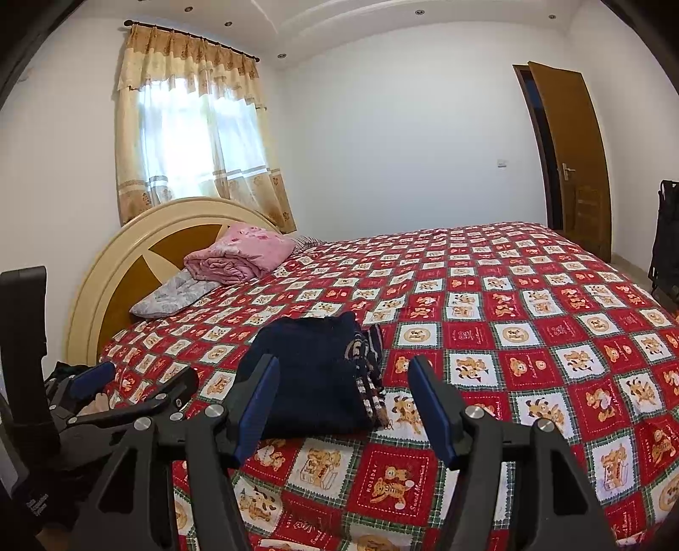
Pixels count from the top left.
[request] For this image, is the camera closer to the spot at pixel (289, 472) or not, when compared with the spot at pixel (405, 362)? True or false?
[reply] true
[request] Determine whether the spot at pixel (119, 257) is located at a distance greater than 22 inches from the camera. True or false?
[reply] true
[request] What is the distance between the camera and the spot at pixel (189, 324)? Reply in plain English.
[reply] I'd estimate 31.4 inches.
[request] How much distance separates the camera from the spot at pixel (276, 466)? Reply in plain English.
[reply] It's about 11.3 inches away.
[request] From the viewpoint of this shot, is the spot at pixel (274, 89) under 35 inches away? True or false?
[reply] false
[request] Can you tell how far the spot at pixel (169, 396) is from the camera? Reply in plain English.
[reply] About 4.5 inches from the camera.
